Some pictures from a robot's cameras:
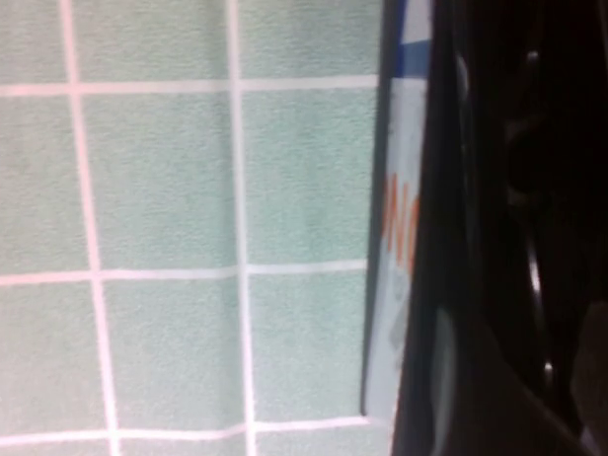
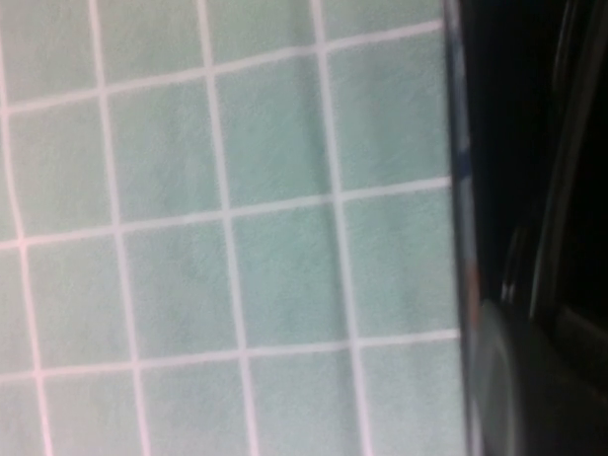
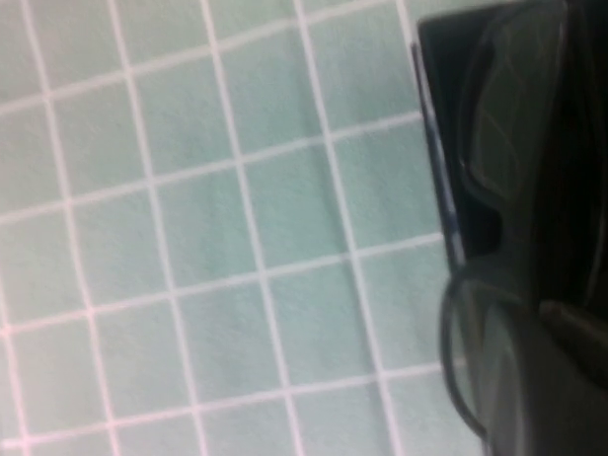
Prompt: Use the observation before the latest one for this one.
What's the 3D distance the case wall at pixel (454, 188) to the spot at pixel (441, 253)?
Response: About 21 millimeters

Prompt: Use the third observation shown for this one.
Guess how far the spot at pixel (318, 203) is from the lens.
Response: About 241 millimeters

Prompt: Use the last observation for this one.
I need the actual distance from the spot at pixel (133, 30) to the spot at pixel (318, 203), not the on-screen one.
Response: About 111 millimeters

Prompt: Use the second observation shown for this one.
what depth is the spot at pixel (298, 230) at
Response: About 199 millimeters

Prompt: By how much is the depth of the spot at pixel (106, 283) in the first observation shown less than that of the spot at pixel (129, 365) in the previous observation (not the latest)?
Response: 54 millimeters

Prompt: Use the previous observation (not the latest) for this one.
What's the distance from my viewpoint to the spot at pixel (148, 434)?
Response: About 212 millimeters

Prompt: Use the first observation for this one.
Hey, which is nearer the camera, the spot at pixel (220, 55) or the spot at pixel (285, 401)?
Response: The spot at pixel (220, 55)

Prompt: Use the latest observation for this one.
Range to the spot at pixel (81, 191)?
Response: About 262 millimeters

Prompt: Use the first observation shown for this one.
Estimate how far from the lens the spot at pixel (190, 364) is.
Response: About 166 millimeters

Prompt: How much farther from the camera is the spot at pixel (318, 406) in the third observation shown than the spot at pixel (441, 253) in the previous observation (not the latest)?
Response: 47 millimeters

